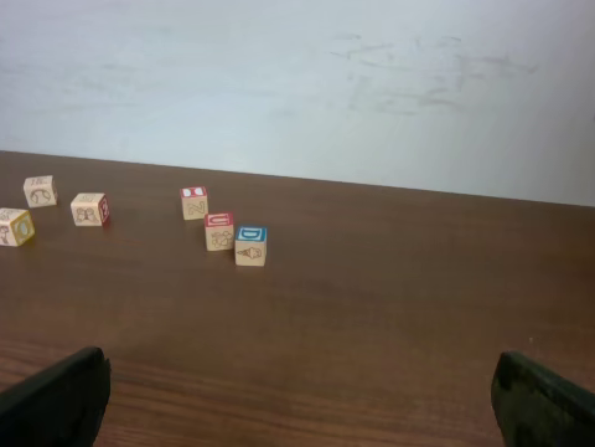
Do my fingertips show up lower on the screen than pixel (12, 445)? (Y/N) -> N.
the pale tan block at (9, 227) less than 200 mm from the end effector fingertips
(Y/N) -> N.
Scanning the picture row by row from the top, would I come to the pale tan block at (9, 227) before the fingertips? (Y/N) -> Y.
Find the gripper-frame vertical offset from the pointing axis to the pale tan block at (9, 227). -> 109 mm down.
